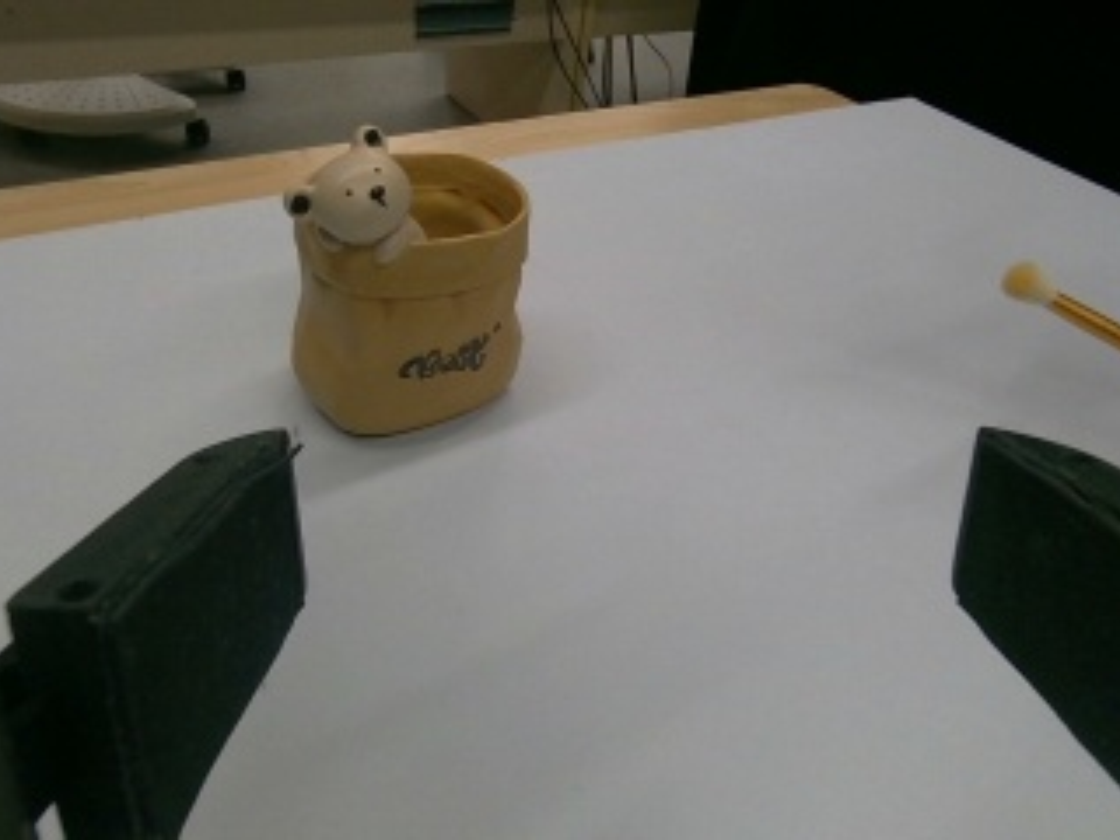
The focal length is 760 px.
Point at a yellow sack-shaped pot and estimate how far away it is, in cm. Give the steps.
Pixel: (407, 341)
Edge pixels: (304, 291), (517, 296)
Span in the image = √((517 - 304)² + (296 - 291)²) = 213 px
Actual span ≈ 7.1 cm
Distance = focal length · actual span / span in the image = 760 · 7.1 / 213 = 25.3 cm
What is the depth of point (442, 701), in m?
0.203
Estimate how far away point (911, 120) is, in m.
0.594
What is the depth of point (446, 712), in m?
0.201
